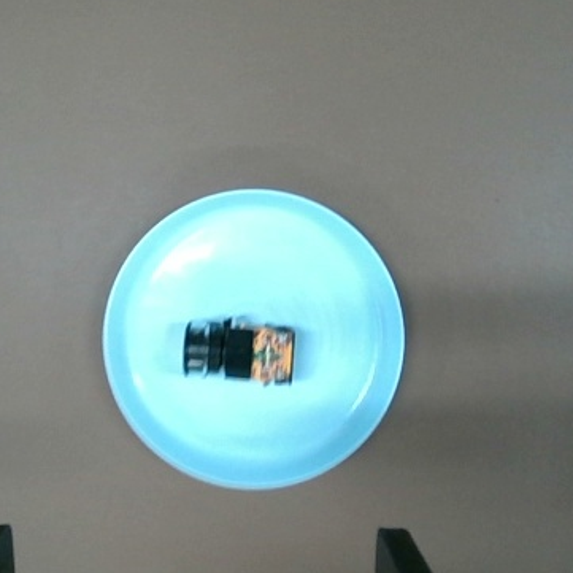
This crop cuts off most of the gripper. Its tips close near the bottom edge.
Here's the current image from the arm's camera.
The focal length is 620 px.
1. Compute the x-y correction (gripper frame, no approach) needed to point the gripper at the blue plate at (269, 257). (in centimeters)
right 3.2, up 8.7
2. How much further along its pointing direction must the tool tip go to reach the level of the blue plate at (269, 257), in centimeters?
22.9
